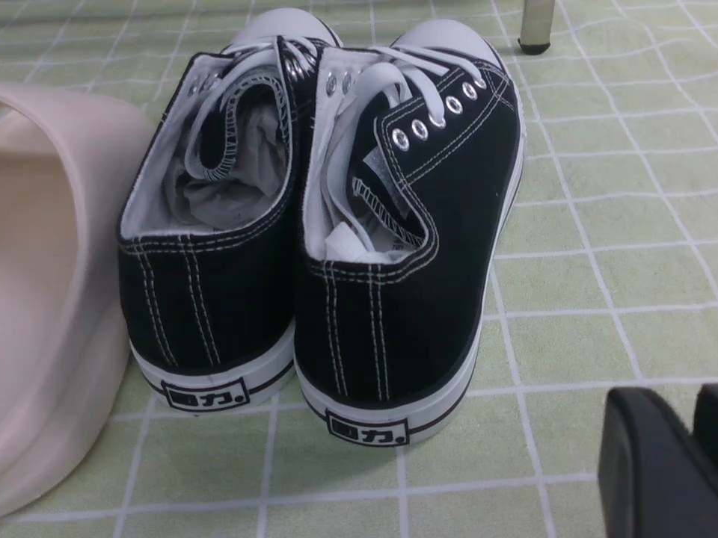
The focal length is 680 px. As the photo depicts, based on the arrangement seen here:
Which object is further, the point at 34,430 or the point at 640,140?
the point at 640,140

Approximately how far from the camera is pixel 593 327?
0.960 ft

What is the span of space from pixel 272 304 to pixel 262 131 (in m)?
0.080

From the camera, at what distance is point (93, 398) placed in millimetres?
269

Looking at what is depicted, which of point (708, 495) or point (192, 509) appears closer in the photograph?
point (708, 495)

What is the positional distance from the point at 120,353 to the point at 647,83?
37.6 cm

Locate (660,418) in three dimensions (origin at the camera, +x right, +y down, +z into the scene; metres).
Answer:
(0.043, 0.021, 0.095)

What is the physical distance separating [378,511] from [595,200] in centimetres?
21.2

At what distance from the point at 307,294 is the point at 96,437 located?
0.112 meters

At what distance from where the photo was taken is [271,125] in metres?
0.287

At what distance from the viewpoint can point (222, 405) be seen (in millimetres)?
270

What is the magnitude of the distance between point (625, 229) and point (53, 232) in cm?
28.6

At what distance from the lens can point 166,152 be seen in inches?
10.94

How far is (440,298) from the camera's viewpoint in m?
0.226

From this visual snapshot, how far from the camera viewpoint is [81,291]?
27.0cm

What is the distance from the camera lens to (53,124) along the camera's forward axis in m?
0.301

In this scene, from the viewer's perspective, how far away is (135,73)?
1.710 ft

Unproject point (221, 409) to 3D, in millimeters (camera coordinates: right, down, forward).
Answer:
(-55, 56, 273)

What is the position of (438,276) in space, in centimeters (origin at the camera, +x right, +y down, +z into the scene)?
(2.7, 0.2, 22.4)

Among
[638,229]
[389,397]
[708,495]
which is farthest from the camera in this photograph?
[638,229]

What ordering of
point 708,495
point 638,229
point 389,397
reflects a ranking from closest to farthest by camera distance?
point 708,495
point 389,397
point 638,229

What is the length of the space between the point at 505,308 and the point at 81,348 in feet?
0.579

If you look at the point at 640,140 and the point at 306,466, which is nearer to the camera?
the point at 306,466
